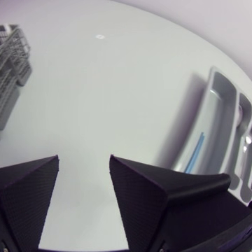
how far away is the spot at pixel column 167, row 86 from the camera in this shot About 33.0 centimetres.
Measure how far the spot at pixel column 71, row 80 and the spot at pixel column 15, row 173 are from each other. About 26.1 centimetres.
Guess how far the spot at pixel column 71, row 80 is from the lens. About 28.9 centimetres.
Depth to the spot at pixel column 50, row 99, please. About 26.4 centimetres.
